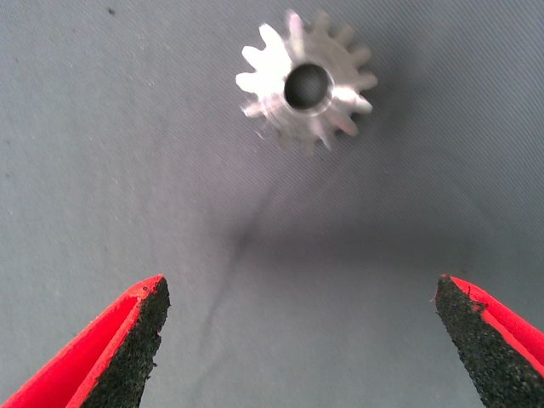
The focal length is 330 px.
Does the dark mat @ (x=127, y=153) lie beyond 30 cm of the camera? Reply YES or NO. NO.
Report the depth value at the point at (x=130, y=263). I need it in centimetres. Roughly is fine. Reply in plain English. From the lens, the point at (x=130, y=263) is about 15 cm away.
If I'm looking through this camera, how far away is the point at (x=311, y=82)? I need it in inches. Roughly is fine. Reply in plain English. The z-distance from the camera to the point at (x=311, y=82) is 5 in.
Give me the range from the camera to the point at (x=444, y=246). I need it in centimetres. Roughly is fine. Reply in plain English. In camera coordinates, the point at (x=444, y=246) has a depth of 15 cm.
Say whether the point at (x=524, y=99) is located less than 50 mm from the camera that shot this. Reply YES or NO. NO.
